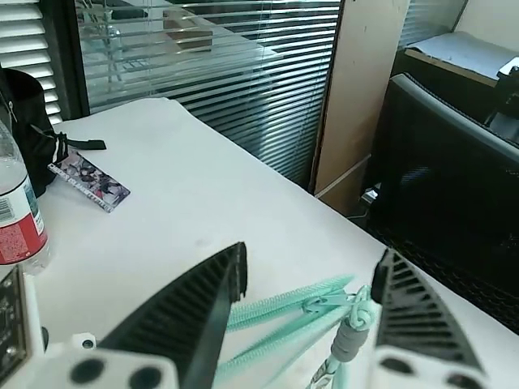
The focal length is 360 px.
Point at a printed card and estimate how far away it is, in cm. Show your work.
Position in the image: (90, 181)
Edge pixels: (64, 160), (120, 202)
Span in pixels = sqrt((120 - 64)^2 + (202 - 160)^2) = 70 px
Real span: about 9.6 cm
Distance = focal length * real span / span in pixels = 360 * 9.6 / 70 = 49.4 cm
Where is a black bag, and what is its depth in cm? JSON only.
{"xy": [28, 113], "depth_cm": 44.4}
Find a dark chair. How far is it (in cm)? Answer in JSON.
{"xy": [454, 186], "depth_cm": 52.2}
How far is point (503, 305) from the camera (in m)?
0.576
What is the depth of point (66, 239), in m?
0.455
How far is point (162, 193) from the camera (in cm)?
54.9
